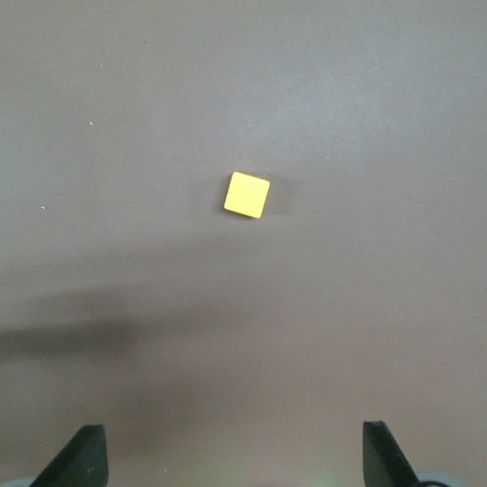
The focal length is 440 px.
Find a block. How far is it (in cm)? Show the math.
Position in the image: (246, 194)
Edge pixels: (241, 214), (251, 177)
Apparent size = √((251 - 241)² + (214 - 177)²) = 38 px
Actual size ≈ 5.1 cm
Depth = focal length · actual size / apparent size = 440 · 5.1 / 38 = 59.1 cm
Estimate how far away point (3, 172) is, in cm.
60.4
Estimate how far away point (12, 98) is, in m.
0.58
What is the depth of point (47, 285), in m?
0.64
